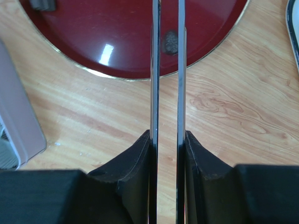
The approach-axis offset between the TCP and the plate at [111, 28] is 17.5 cm.
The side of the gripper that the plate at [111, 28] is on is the left.
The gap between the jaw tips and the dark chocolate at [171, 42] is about 15.2 cm.
